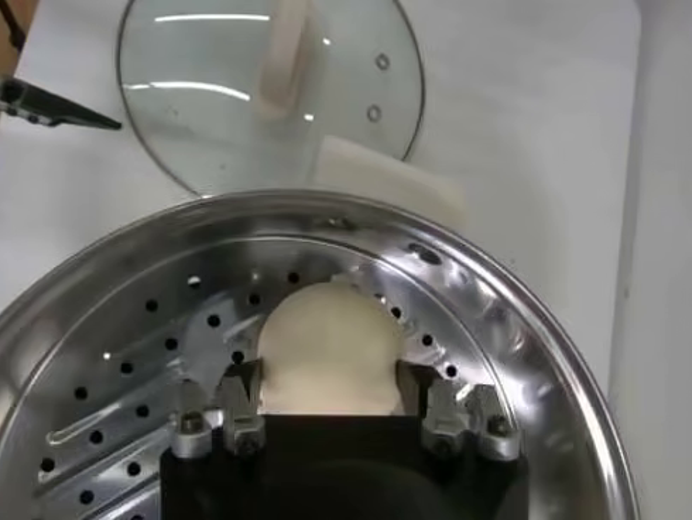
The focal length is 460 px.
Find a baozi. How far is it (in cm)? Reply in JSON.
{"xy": [331, 349], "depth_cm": 22.5}
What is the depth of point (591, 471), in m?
0.201
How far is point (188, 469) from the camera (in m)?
0.135
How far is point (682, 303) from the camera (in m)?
0.405
